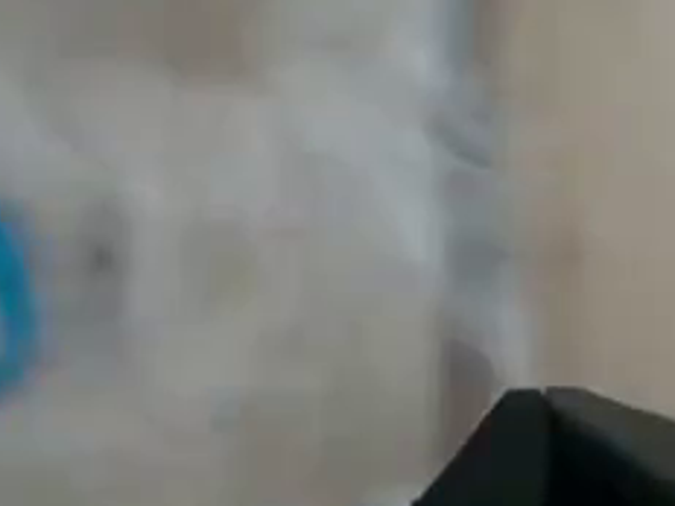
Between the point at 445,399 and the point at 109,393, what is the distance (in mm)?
50

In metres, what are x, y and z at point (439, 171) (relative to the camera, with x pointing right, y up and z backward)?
(0.017, 0.013, -0.149)

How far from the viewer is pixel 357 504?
13.9cm

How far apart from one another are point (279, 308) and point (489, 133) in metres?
0.043

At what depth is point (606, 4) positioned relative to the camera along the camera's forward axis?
154 mm

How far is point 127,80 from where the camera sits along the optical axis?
153mm

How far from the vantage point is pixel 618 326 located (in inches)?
5.63

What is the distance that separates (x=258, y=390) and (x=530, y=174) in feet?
0.177

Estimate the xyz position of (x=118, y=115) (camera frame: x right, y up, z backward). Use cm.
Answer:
(-3.3, 2.1, -15.2)

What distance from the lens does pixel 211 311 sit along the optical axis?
0.145 m

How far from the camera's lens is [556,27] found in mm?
153

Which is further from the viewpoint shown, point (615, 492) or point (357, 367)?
point (357, 367)

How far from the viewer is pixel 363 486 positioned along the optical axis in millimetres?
139

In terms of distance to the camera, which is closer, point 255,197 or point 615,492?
point 615,492

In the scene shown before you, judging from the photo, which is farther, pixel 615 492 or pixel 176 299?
pixel 176 299

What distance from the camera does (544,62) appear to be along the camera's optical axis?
0.152 meters

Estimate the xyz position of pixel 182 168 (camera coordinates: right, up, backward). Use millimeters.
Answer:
(-23, 13, -150)

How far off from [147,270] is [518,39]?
69 mm

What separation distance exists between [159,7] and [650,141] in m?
0.082

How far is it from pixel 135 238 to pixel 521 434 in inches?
3.11

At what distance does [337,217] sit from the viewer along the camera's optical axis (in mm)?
148
